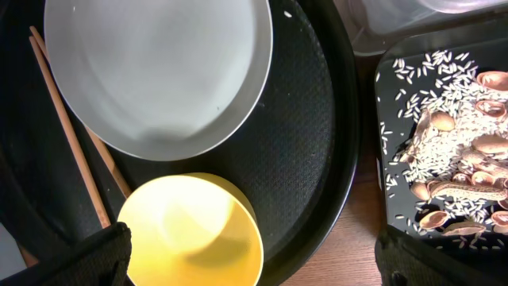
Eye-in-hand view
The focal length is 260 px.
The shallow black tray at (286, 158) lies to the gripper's right.
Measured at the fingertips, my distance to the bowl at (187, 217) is sixteen centimetres.
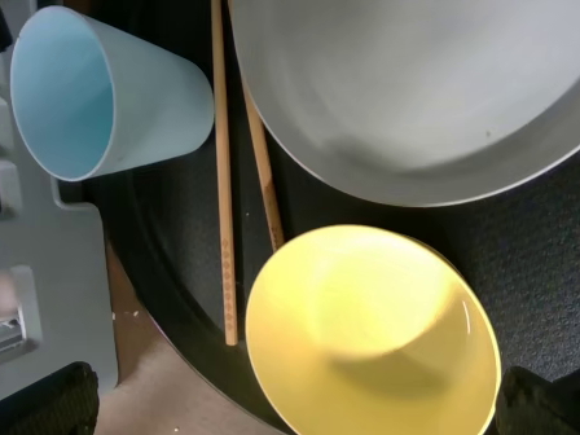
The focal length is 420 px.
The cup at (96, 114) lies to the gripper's left.
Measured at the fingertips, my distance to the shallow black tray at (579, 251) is fifteen centimetres.
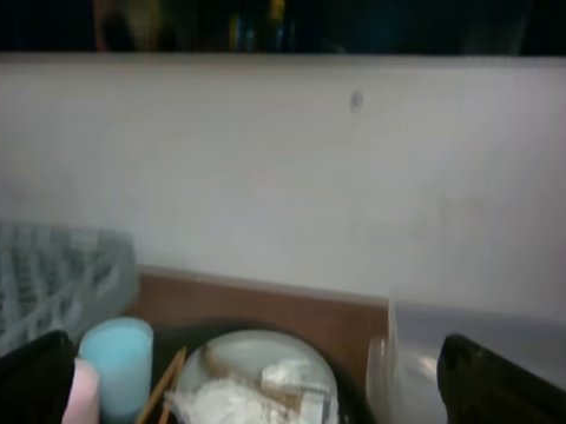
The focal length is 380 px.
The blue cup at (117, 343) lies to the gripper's left.
